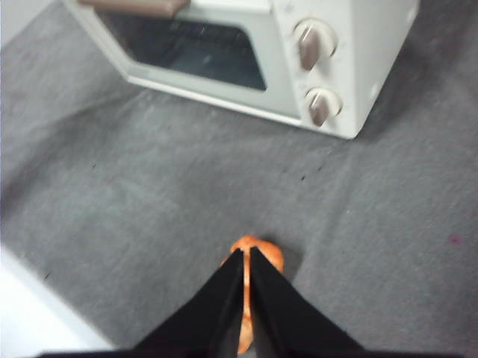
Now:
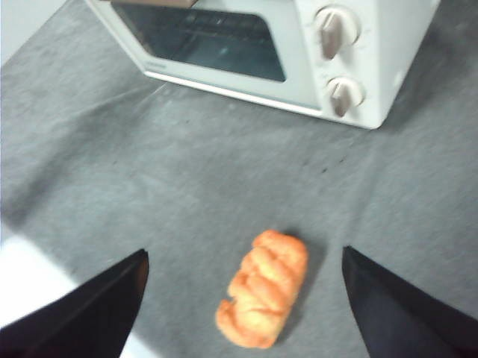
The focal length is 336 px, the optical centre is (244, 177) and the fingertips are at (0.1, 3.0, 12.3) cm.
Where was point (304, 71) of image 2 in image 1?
[284, 81]
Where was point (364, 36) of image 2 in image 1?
[341, 49]
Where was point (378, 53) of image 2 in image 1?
[353, 66]
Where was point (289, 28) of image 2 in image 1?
[269, 40]
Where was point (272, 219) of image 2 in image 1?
[251, 225]
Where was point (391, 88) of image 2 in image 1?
[367, 100]
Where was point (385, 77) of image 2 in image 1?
[361, 89]
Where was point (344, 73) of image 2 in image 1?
[322, 84]
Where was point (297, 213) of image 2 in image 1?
[275, 219]
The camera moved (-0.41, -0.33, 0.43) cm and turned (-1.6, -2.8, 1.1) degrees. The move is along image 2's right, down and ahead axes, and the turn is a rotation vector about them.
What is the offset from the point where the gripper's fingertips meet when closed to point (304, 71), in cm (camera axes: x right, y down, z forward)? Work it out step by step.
Same point in image 1: (284, 81)
Lens distortion: small
With the camera's turn undone = (284, 81) rotated by (1.6, 2.8, -1.1) degrees = (299, 69)
Disparity in x = 299 - 304 = -5 px, too small to triangulate
Depth ≈ 32.5 cm
Right of the camera = (x - centre x) × depth / focal length = (304 - 244) × 32.5 / 336 = 5.8 cm
Down from the camera = (y - centre y) × depth / focal length = (71 - 177) × 32.5 / 336 = -10.3 cm
Offset = (right, down, depth) - fingertips = (5.8, -10.3, 32.5) - (0.1, 3.0, 12.3) = (5.7, -13.3, 20.2) cm
Between the fingers? no
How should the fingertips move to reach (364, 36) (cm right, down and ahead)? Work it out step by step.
Same point in image 1: (341, 49)
Lens distortion: small
With the camera's turn undone = (341, 49) rotated by (1.6, 2.8, -1.1) degrees = (358, 34)
Disparity in x = 358 - 364 = -6 px, too small to triangulate
Depth ≈ 25.3 cm
Right of the camera = (x - centre x) × depth / focal length = (364 - 244) × 25.3 / 336 = 9.0 cm
Down from the camera = (y - centre y) × depth / focal length = (36 - 177) × 25.3 / 336 = -10.6 cm
Offset = (right, down, depth) - fingertips = (9.0, -10.6, 25.3) - (0.1, 3.0, 12.3) = (8.9, -13.6, 13.0) cm
Between the fingers? no
